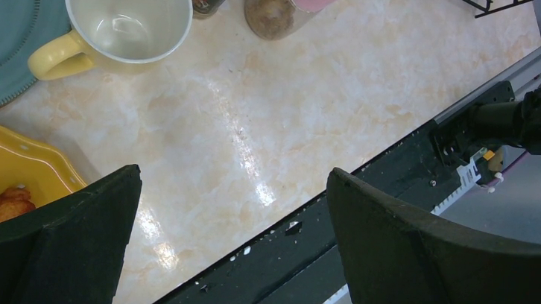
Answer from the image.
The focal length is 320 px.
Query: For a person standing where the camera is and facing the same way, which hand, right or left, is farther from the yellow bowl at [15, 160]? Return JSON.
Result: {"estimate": "right"}
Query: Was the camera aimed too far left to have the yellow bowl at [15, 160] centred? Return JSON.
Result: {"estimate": "no"}
